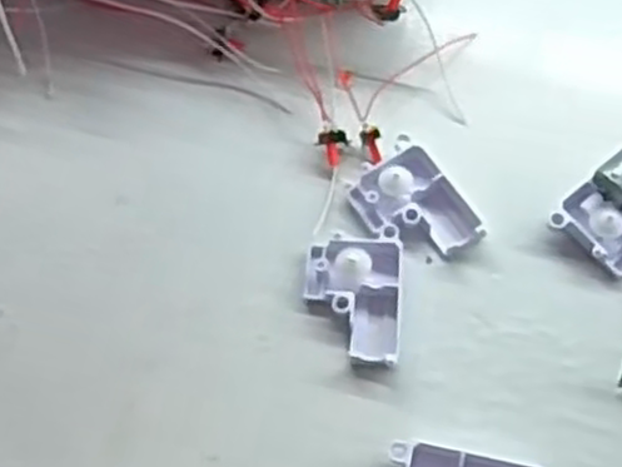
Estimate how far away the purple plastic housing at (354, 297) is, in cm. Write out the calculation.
Edges: (355, 237), (355, 366)
Physical size: about 4.8 cm
Size in the image = 366 - 237 = 129 px
Focal length: about 900 px
Distance from the camera = focal length * physical size / size in the image = 900 * 4.8 / 129 = 33.5 cm
